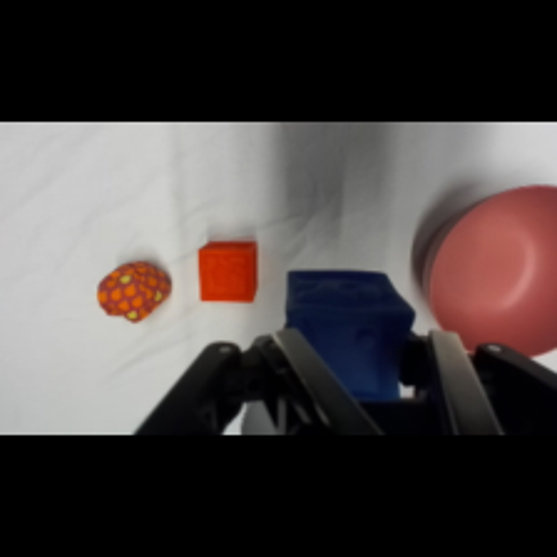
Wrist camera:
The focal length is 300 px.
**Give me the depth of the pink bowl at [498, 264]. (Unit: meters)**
about 0.347 m

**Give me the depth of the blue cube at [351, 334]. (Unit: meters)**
about 0.126 m

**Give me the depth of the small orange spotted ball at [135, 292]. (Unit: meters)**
about 0.315 m

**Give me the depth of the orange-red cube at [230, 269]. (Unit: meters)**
about 0.310 m

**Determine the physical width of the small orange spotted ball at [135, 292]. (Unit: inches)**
about 2.7 in

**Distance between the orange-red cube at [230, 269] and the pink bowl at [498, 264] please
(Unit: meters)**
about 0.306 m

